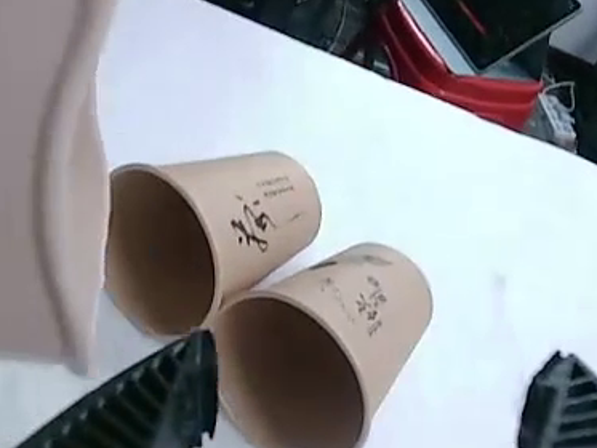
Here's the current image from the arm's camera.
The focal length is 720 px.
Query: I'm wondering how far the counter at <498, 287> is from the spot at <69, 194>.
Result: 35.4 cm
Query: Depth of the counter at <498, 287> from the viewer?
Result: 41.9 cm
Query: dist the spot at <418, 106> to the spot at <184, 188>?
Result: 28.1 cm
Query: Between the spot at <418, 106> and the spot at <184, 188>, what's closest to the camera?
Result: the spot at <184, 188>
